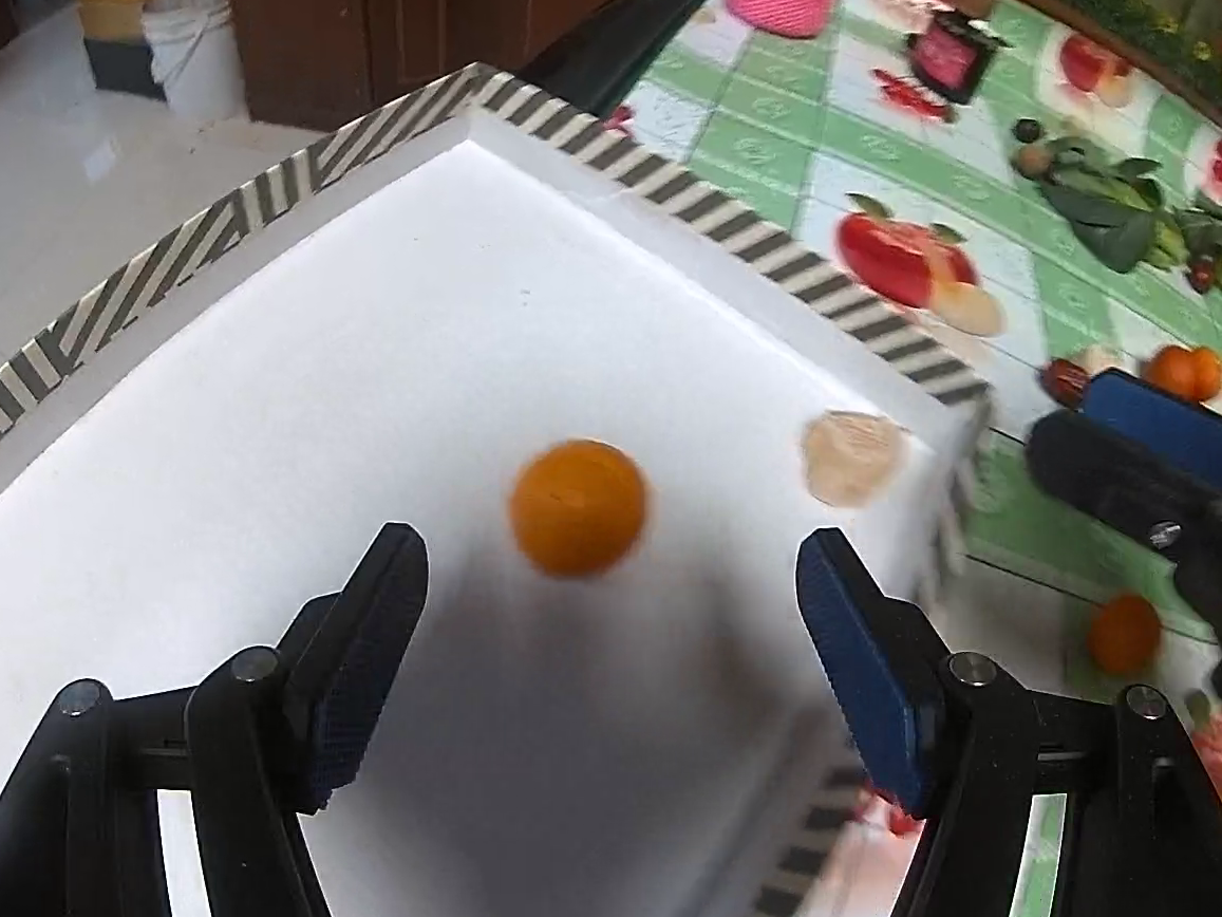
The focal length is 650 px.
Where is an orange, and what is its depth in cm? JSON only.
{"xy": [579, 503], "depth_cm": 15.3}
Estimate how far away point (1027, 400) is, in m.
0.238
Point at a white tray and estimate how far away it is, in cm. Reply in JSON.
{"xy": [591, 774], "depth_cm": 13.3}
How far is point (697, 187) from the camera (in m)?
0.215
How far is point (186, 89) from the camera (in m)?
1.338
